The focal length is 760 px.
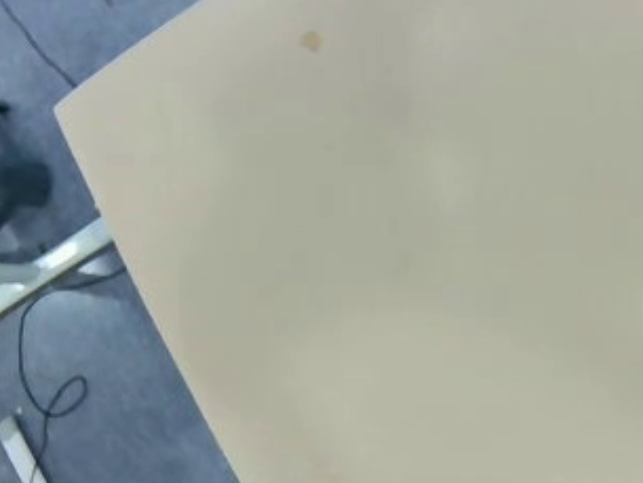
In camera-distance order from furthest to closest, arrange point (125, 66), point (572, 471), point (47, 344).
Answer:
point (47, 344), point (125, 66), point (572, 471)

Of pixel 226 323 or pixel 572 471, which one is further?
pixel 226 323

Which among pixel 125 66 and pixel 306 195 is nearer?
pixel 306 195

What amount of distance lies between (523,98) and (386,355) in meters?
0.26

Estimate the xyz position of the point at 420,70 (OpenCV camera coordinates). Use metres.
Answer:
(0.087, -0.154, 0.672)

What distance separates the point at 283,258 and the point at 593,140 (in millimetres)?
292

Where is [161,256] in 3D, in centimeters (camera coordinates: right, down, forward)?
(-15.1, 1.2, 71.2)

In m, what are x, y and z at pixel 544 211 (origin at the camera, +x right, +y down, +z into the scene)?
(0.190, -0.028, 0.636)

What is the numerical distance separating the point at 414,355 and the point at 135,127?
1.132ft

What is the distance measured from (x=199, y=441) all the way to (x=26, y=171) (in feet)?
2.43

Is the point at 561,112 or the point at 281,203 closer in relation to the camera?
the point at 561,112

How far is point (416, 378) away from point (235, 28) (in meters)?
0.37

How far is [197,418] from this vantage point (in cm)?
163.3

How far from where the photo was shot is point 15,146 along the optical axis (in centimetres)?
180.0

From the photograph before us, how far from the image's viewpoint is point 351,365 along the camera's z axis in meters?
0.66

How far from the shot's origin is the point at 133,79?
73.7 centimetres

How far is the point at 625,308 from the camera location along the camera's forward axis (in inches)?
24.11

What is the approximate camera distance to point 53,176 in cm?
177.1

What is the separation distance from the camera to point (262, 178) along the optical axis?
2.281 ft

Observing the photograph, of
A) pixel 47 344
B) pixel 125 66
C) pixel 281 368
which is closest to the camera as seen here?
pixel 281 368

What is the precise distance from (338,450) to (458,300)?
0.17m

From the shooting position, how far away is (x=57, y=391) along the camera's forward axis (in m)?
1.72

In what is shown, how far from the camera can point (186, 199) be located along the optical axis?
71.1 centimetres
